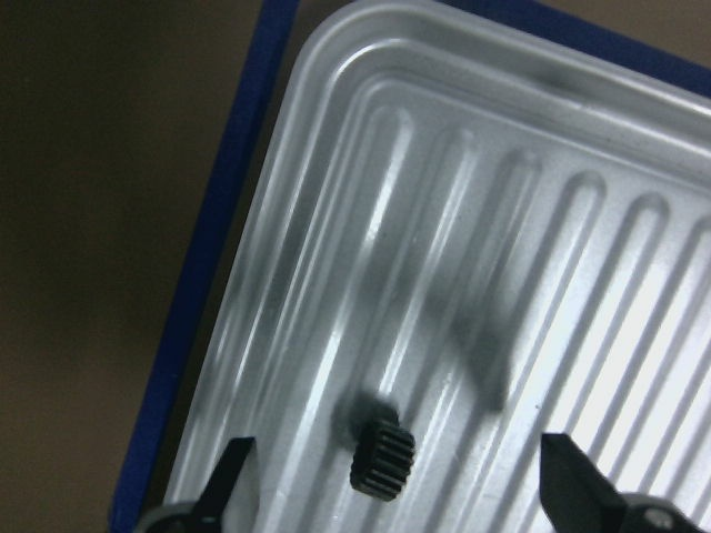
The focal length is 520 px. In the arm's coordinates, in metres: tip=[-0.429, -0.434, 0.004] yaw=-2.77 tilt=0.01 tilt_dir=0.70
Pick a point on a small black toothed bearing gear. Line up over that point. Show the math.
Small black toothed bearing gear: at (383, 455)
Going straight down, the gripper lands at: (395, 452)
Gap right in the picture ≈ -0.005 m
Gap up in the picture ≈ 0.002 m
Picture right, in the arm's axes = (cos(yaw), sin(yaw)) = (cos(-2.77), sin(-2.77)) = (-0.932, -0.363)
Picture up, in the arm's axes = (-sin(yaw), cos(yaw)) = (0.363, -0.932)
Move = gap right × picture right + gap up × picture up = -0.005 × (-0.932, -0.363) + 0.002 × (0.363, -0.932) = (0.005, 0.000) m
Goal = tip + move = (-0.429, -0.434) + (0.005, 0.000) = (-0.424, -0.434) m
Distance to move = √(0.005² + 0.000²) = 0.005 m
Lined up already (within 0.02 m)? 0.005 < 0.02, so yes
